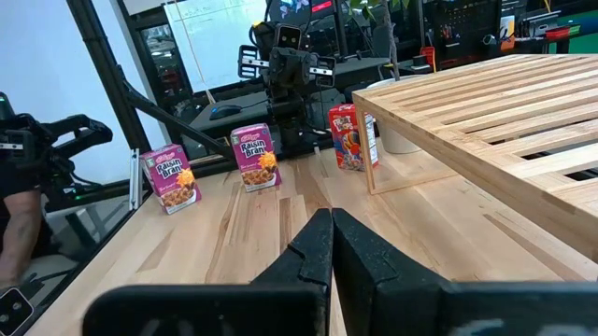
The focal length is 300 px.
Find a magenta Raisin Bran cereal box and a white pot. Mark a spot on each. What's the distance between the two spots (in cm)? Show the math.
Magenta Raisin Bran cereal box: at (249, 136), depth: about 59.4 cm
White pot: at (397, 145), depth: about 63.2 cm
Difference across the image: about 30.2 cm
Depth difference = 63.2 - 59.4 = 3.8 cm
Total distance = sqrt(difference across the image^2 + depth difference^2) = sqrt(30.2^2 + 3.8^2) = 30.4 cm
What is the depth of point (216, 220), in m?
0.540
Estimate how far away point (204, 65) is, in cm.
375.6
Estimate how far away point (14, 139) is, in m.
0.685
